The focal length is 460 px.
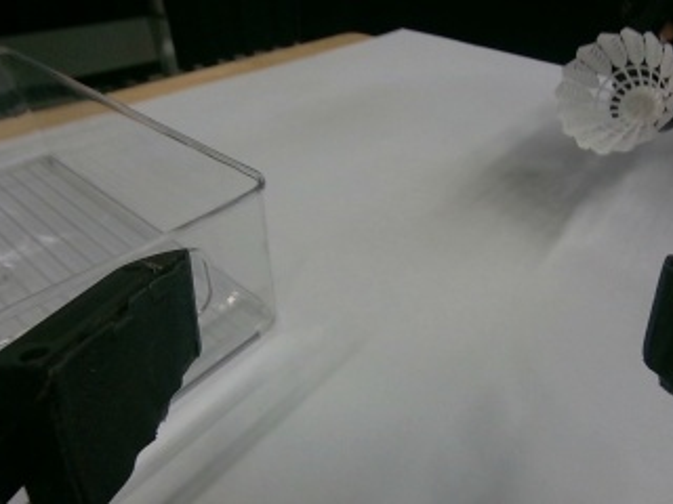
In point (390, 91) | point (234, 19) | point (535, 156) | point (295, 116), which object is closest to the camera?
point (535, 156)

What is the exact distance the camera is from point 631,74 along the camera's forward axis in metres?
0.241

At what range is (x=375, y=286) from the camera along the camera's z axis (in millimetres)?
245

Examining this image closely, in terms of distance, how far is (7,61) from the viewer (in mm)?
309

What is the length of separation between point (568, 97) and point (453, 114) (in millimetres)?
184

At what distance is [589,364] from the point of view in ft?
0.663

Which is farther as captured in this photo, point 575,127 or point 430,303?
point 575,127

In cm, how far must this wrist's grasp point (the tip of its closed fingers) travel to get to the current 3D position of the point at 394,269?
14.5

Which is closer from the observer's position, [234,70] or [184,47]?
[234,70]

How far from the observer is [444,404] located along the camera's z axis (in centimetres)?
18.8

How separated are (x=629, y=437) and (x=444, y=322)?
92 millimetres

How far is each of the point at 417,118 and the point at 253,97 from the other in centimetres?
16.3

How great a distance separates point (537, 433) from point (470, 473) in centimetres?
3.4

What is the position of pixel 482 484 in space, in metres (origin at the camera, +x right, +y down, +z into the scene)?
(0.053, 0.085, 0.162)

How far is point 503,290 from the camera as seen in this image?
0.242 metres

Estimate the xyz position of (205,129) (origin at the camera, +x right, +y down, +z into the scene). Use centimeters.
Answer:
(-11.1, -10.5, 39.9)

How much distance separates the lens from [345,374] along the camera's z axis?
201mm

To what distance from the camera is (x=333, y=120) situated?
16.44 inches

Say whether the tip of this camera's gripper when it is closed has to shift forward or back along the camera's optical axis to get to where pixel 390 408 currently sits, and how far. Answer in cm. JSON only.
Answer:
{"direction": "forward", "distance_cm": 7.5}

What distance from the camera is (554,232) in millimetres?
283

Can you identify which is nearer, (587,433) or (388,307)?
(587,433)

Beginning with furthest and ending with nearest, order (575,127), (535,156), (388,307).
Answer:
(535,156) > (575,127) > (388,307)

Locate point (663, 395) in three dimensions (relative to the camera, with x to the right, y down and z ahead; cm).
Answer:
(14.5, 6.4, 18.8)

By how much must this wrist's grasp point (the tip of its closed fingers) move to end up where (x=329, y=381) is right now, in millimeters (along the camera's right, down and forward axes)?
(-23, 48, 86)

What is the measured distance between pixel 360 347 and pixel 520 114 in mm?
335

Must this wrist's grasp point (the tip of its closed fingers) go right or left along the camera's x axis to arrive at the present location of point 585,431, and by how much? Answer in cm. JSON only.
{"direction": "right", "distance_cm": 8.1}

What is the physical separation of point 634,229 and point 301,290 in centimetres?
22.3
